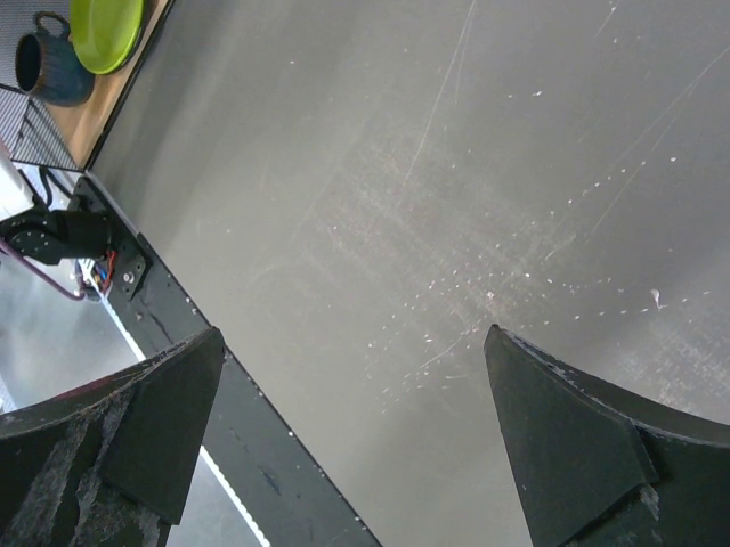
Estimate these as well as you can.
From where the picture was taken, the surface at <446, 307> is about 14 inches away.
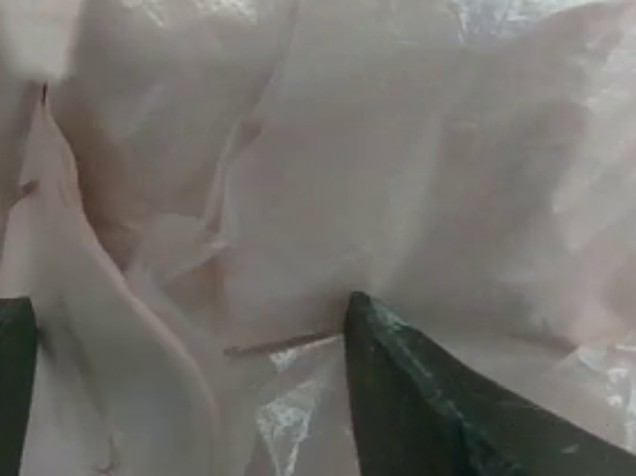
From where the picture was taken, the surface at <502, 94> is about 5 inches away.
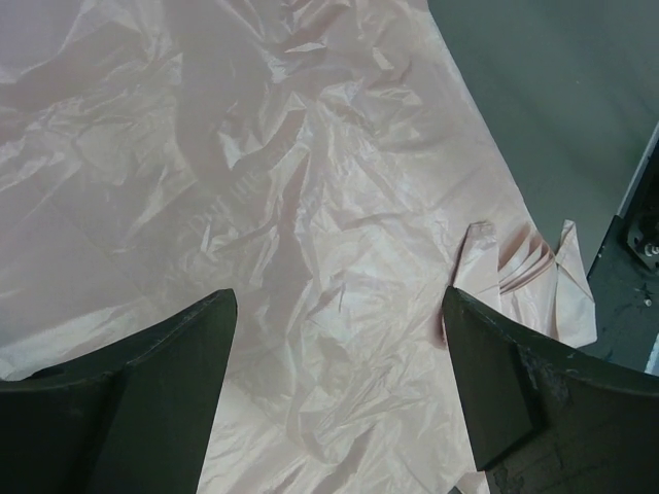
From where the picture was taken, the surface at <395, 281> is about 11 inches away.
